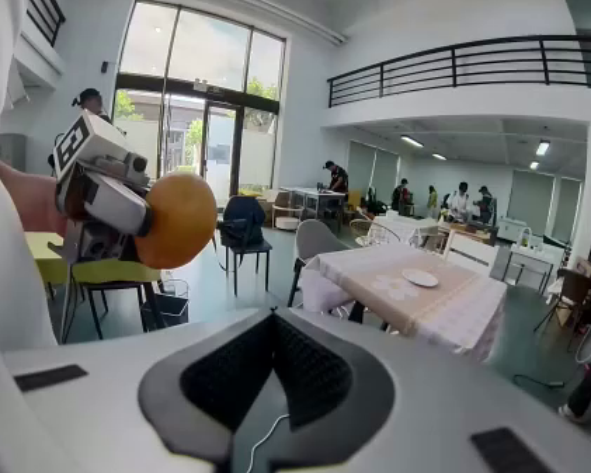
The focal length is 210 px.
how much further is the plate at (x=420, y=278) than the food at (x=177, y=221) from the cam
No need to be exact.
0.7m.
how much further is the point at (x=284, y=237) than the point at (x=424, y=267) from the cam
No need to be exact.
2.6m.
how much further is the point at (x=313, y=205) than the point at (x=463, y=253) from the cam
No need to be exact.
2.8m.
